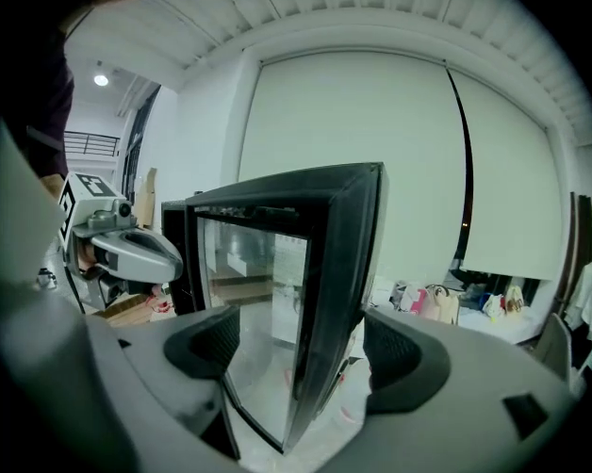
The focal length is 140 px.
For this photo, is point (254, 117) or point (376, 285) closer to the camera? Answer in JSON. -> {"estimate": "point (376, 285)"}
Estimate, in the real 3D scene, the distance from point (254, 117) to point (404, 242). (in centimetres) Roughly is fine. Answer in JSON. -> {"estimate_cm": 147}
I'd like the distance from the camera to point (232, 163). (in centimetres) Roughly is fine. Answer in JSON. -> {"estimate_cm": 97}
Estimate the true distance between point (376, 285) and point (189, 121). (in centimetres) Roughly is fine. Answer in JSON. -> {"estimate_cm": 216}
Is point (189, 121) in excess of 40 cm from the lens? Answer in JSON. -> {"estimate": true}
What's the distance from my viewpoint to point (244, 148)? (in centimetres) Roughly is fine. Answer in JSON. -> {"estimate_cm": 100}
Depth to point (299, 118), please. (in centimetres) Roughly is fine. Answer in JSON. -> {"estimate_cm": 85}
